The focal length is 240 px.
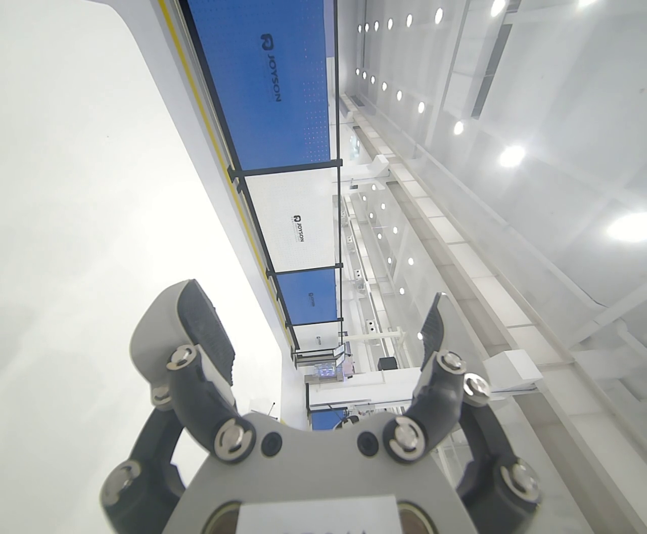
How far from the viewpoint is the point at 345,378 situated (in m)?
4.22

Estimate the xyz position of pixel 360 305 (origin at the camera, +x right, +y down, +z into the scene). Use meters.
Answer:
(1.005, 0.604, 5.783)

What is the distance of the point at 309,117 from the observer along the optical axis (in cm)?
192.8

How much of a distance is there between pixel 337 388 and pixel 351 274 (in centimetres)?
300.2

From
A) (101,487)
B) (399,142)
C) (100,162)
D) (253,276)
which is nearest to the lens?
(101,487)

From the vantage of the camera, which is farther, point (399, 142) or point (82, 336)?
point (399, 142)

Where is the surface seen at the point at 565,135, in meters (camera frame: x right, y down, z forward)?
(2.830, -1.708, 2.538)

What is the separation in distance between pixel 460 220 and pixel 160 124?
526.8 centimetres

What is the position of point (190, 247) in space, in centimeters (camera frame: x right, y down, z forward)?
(-21.9, -5.9, 37.8)

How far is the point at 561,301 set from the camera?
118.07 inches

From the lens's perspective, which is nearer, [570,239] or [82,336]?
[82,336]

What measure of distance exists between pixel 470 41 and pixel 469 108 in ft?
2.97

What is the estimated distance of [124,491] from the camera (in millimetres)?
60

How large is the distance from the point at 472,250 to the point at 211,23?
15.617 ft

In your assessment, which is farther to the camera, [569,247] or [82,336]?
[569,247]

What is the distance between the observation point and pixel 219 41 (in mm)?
1567

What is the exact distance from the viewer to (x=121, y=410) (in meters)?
0.22

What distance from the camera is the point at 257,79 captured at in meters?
1.73

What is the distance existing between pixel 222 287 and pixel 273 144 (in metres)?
2.03

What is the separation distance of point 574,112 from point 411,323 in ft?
13.83

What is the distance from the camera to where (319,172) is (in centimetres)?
224.2

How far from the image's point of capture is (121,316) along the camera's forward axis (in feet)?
0.77

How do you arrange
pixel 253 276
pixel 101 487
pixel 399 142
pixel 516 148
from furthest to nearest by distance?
pixel 399 142 → pixel 516 148 → pixel 253 276 → pixel 101 487
